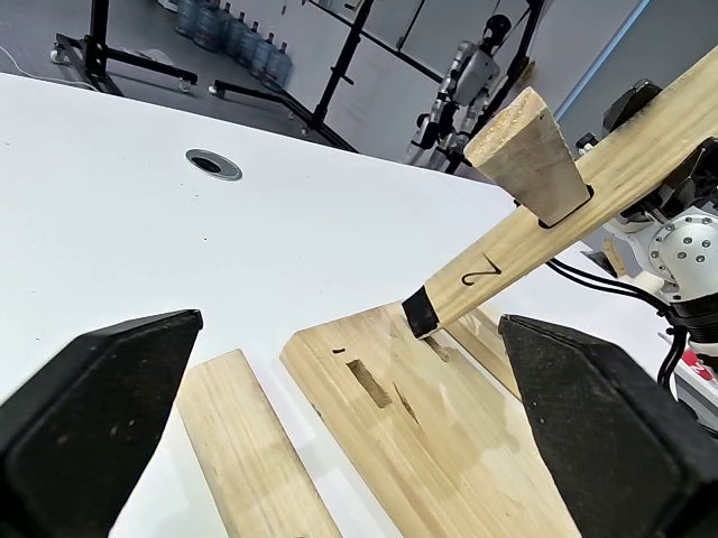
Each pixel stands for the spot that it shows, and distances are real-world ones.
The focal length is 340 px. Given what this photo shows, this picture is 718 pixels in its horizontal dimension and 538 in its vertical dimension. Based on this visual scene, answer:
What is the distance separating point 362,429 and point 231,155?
370mm

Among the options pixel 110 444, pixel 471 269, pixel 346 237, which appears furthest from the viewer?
pixel 346 237

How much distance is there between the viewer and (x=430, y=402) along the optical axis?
0.733 feet

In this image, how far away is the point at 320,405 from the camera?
0.201 meters

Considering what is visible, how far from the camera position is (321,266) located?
1.096ft

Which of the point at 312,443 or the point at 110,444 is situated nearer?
the point at 110,444

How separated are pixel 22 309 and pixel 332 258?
0.779ft

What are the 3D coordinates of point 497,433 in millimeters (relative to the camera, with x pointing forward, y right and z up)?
(232, 95, -95)

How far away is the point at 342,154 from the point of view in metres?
0.641

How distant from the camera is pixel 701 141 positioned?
7.01 inches

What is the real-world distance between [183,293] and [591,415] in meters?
0.233

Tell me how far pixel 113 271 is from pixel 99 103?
0.259 meters

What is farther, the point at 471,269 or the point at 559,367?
the point at 471,269

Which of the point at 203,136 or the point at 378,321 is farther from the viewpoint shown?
the point at 203,136

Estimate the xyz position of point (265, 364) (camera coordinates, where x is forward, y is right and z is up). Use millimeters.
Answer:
(217, -60, -46)

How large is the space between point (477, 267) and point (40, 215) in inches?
11.64

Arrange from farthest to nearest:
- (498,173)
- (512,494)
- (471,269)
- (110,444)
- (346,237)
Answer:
(346,237)
(471,269)
(512,494)
(498,173)
(110,444)

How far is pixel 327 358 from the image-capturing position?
21.0 centimetres

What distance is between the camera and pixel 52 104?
0.314 m

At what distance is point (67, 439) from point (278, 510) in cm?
11.0

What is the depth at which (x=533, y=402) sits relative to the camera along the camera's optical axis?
0.081m

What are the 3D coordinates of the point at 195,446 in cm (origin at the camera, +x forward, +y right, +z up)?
(14.6, -6.9, -6.5)

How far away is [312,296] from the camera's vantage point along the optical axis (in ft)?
0.959
